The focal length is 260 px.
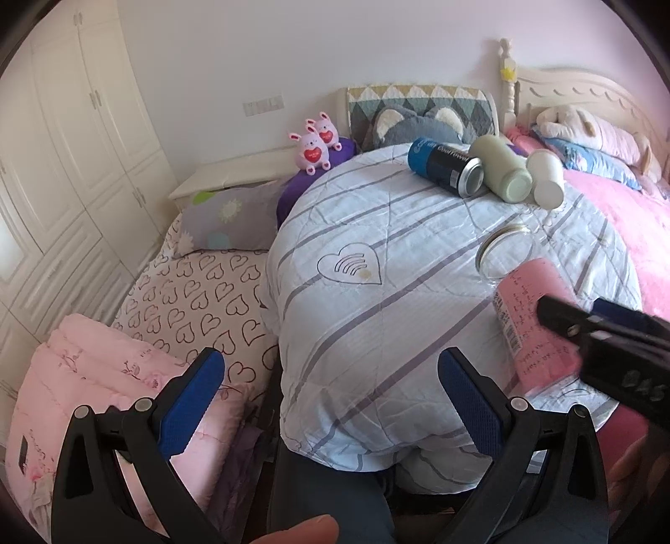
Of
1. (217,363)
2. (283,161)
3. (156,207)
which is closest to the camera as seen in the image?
(217,363)

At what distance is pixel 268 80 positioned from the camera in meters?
1.075

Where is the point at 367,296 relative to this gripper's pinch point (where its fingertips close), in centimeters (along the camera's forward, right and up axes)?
(10.2, 3.5, 1.5)

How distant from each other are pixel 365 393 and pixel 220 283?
873 mm

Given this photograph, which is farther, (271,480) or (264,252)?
(264,252)

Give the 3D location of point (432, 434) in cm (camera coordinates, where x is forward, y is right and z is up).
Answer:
(16.5, 8.2, -12.7)

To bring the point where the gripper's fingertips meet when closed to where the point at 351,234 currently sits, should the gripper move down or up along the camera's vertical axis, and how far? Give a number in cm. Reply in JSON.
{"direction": "up", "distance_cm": 8.2}

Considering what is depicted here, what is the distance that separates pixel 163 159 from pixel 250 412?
1.880 m

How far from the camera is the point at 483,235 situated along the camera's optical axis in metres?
0.262

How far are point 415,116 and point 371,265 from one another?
0.899 meters

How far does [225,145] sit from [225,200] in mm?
640

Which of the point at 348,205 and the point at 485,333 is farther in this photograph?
the point at 348,205

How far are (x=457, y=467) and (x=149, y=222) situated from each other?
201.6cm

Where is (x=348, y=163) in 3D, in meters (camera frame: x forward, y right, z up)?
(0.460, 0.036, 0.214)

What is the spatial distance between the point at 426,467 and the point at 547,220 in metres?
0.364

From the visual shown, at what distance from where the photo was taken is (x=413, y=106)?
888mm

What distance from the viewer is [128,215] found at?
4.332 feet

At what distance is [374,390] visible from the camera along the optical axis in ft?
0.607

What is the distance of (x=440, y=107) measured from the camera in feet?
2.707

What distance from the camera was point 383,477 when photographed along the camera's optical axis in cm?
31.4

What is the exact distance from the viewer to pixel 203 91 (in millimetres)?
1147

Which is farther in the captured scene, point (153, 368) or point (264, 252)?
point (264, 252)

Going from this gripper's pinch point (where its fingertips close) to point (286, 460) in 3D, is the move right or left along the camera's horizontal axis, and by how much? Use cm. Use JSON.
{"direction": "left", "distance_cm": 5.9}

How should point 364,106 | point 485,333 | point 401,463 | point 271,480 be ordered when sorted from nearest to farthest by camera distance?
point 485,333 → point 401,463 → point 271,480 → point 364,106

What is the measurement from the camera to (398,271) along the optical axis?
24.7cm

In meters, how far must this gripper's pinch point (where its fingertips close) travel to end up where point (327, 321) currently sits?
0.096

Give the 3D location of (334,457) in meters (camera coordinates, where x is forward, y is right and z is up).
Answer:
(0.247, 0.006, -0.212)
